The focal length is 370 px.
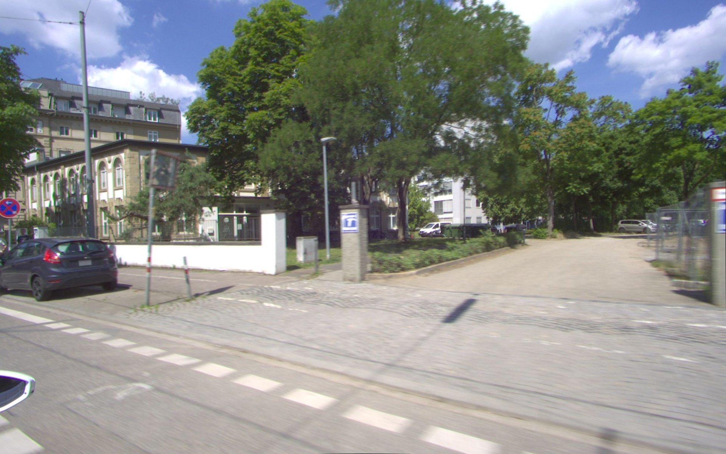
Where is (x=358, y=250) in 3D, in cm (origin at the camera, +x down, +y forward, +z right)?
(41, 975, -14)

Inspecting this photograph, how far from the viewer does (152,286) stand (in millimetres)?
10092

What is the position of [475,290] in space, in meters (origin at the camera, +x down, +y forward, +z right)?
(1.23, 8.42, 2.55)

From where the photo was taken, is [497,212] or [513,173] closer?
[513,173]

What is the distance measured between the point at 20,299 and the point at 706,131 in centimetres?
3577

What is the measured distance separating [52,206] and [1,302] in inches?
1326

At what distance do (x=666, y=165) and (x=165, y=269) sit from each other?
109 feet

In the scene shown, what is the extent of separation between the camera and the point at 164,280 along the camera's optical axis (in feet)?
36.6

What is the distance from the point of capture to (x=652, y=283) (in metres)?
8.93

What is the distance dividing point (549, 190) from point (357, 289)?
2842 cm

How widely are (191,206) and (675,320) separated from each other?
23117mm

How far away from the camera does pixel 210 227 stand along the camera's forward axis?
28262mm

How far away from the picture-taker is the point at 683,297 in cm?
698

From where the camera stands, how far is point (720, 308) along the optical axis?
6029mm

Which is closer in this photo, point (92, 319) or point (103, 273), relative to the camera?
point (92, 319)

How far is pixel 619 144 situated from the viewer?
37449mm

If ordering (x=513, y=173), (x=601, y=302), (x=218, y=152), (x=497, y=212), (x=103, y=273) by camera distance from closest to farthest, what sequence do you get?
(x=601, y=302)
(x=103, y=273)
(x=513, y=173)
(x=218, y=152)
(x=497, y=212)

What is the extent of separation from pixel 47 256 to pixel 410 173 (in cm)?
1186

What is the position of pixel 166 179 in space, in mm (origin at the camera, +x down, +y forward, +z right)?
(-1066, 7565, -4003)

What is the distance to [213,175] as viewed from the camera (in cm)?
2407

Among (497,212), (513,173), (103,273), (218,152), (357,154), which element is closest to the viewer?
(103,273)

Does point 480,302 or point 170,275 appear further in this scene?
point 170,275

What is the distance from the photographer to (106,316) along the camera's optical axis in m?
7.04
